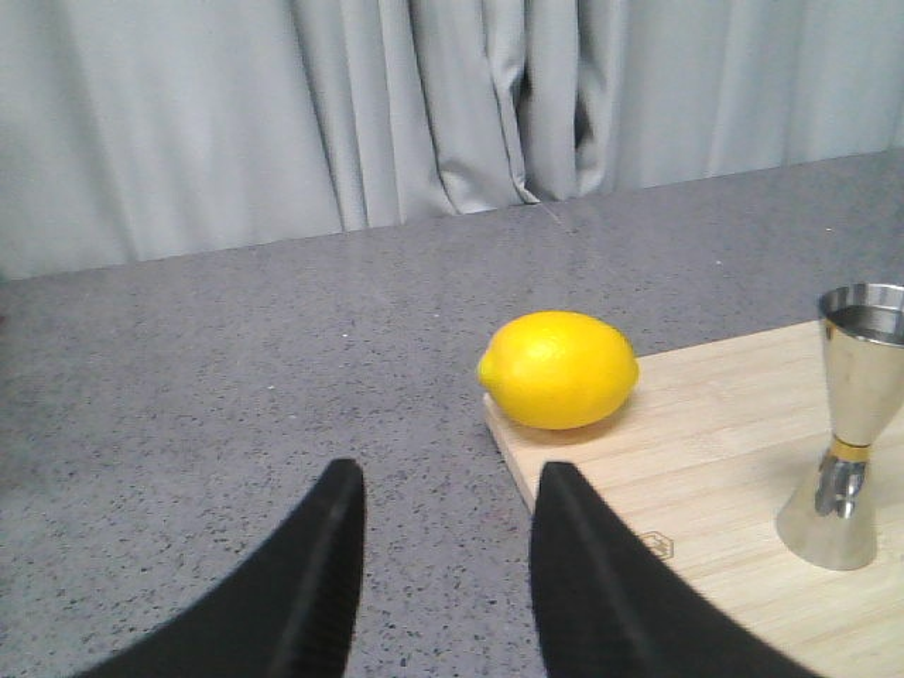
Input: Compared with the lemon, which side edge of the frame is the jigger closer to, right or left?
A: left B: right
Output: B: right
Input: Which direction, right or left, would you tug the jigger to get it farther from the middle of the image?
A: left B: right
Output: B: right
Input: In standard image coordinates, where y grows downward, which of the lemon or the jigger has the smaller y value?
A: the jigger B: the lemon
Output: B: the lemon
